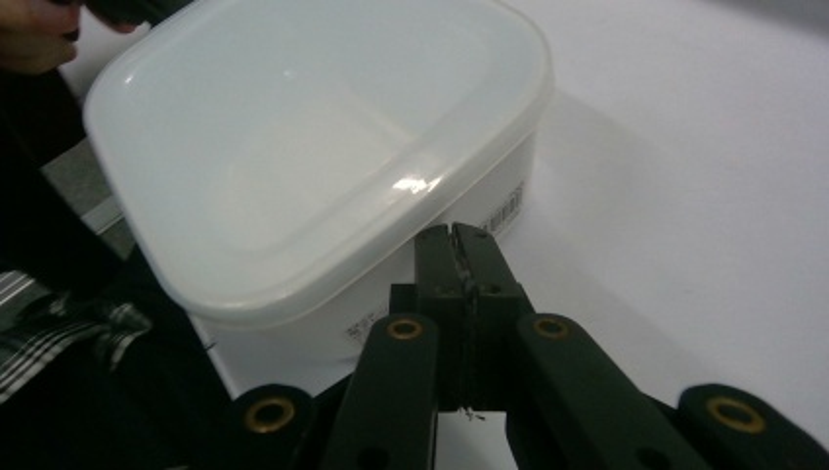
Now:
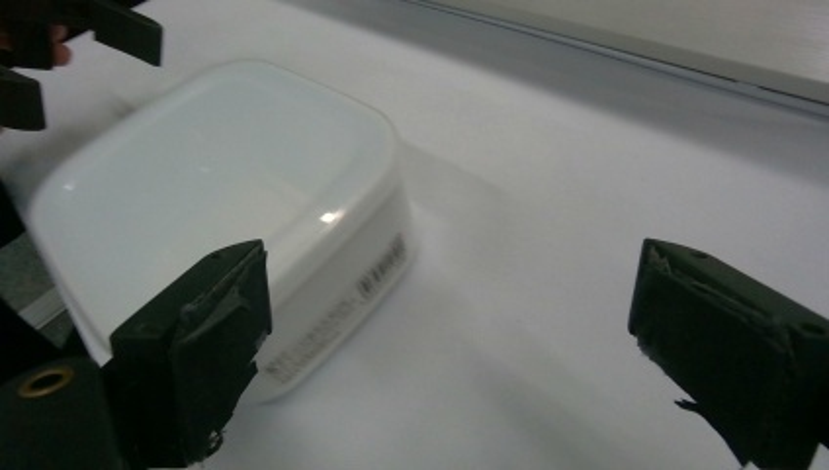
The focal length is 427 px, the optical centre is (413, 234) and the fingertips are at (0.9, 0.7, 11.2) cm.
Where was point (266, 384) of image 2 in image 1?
[345, 344]
